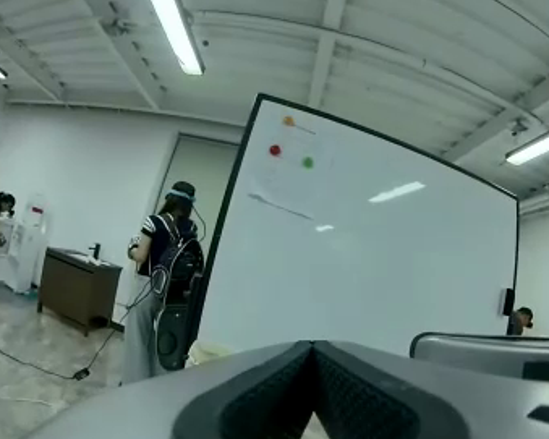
1. the whiteboard at (358, 281) or the surface at (203, 153) nearer to camera
Answer in JSON.
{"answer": "whiteboard at (358, 281)"}
2. Work out how far the surface at (170, 28) is from the camera's viewpoint. Give it in meters. Answer in JSON.
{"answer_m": 1.41}
3. Let me know the depth of the surface at (196, 345). Give it in meters. Answer in JSON.
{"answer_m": 0.57}
4. Measure the straight-line distance from the surface at (203, 153) to the whiteboard at (358, 281). Give it in meters. Answer in JSON.
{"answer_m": 2.90}
5. Roughly how much farther back than the surface at (502, 154) is the surface at (122, 256), in meters? Answer in JSON.
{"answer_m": 0.79}
